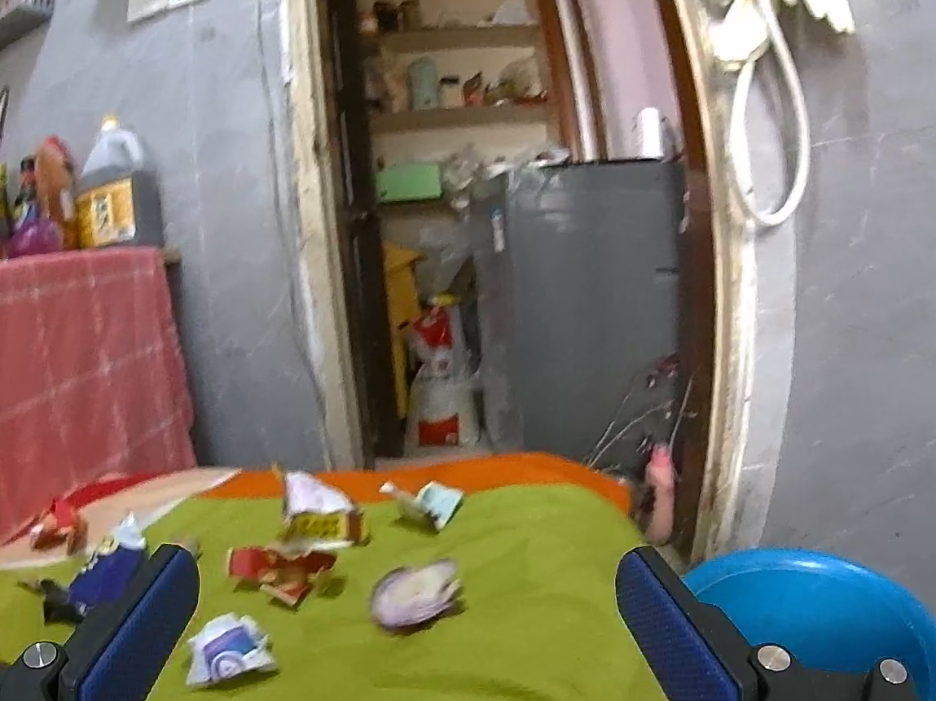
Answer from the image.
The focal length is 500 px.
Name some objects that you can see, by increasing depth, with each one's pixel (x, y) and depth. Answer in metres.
crumpled snack wrapper: [229, 646], 0.203 m
crumpled snack wrapper: [287, 579], 0.282 m
crumpled snack wrapper: [107, 573], 0.283 m
crumpled snack wrapper: [318, 515], 0.313 m
crumpled snack wrapper: [435, 504], 0.342 m
large plastic jug: [118, 199], 0.631 m
gray refrigerator: [577, 265], 1.063 m
green plastic box: [418, 181], 1.727 m

